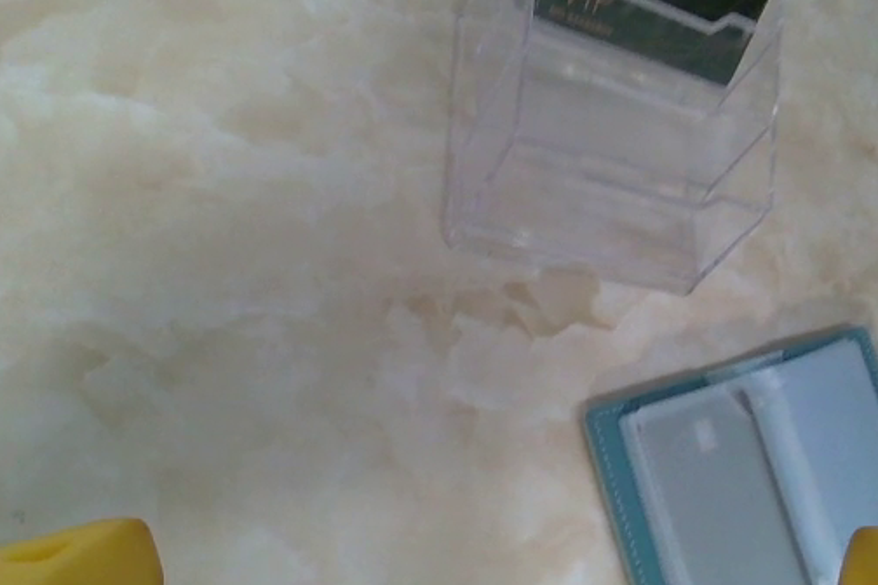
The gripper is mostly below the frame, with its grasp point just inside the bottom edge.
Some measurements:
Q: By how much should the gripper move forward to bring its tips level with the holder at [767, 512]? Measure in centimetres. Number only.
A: 12.3
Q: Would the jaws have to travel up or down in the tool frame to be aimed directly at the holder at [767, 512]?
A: down
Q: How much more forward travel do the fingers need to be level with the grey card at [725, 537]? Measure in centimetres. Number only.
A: 11.0
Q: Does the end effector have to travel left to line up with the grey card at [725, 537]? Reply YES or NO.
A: NO
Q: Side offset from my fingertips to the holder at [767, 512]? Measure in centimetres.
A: right 9.8
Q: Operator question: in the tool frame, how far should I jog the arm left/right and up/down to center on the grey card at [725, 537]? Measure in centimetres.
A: right 7.9, then down 10.4
